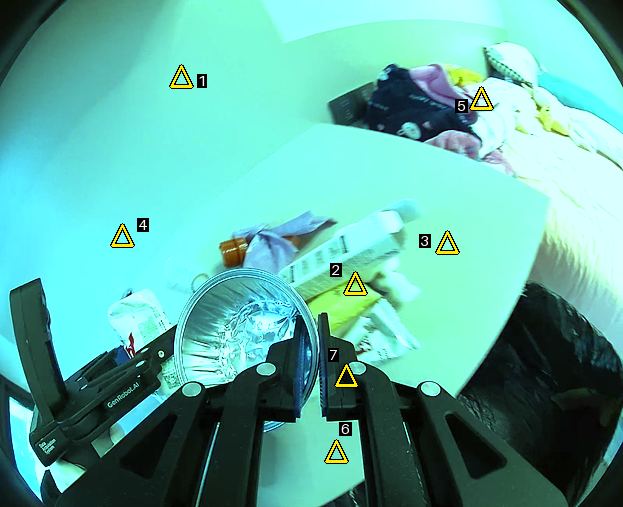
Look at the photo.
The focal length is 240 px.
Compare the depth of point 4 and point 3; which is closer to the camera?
point 3
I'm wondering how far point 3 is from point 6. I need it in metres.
0.226
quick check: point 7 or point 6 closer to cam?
point 7
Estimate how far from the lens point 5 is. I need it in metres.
0.458
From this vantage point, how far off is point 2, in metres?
0.209
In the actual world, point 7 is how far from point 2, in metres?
0.138
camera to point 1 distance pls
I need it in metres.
0.280
